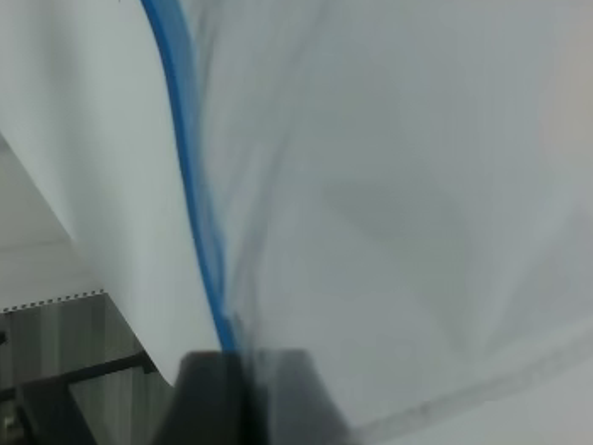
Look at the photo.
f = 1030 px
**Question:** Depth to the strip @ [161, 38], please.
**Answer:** 45 cm

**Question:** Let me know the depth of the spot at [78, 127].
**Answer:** 57 cm

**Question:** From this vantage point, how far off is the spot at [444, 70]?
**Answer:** 29 cm

